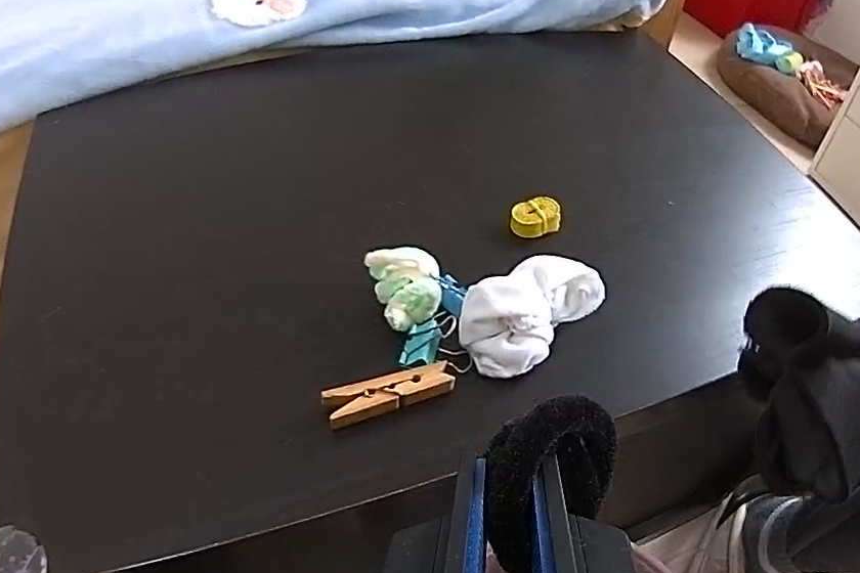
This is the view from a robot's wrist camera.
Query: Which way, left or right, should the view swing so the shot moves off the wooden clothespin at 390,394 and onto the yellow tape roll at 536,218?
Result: right
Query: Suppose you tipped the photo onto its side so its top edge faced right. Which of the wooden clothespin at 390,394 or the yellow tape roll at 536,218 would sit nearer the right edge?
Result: the yellow tape roll
